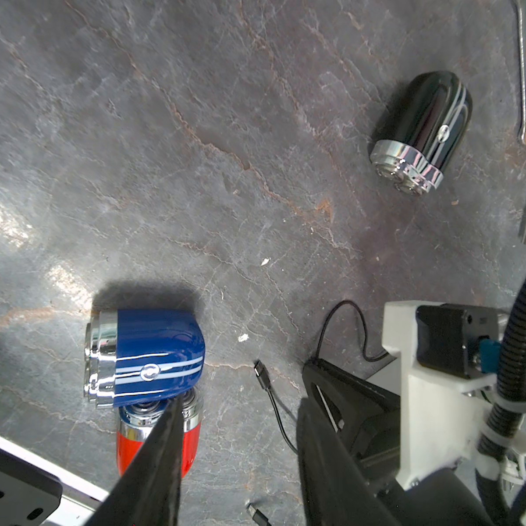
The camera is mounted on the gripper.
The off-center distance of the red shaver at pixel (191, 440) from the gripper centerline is 0.03 m left.
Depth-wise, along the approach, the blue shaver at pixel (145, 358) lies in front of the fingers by 0.06 m.
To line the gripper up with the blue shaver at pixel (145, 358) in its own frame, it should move 0.05 m left and 0.04 m down.
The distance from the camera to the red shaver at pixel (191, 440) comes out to 0.20 m.
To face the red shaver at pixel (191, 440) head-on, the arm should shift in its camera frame down.
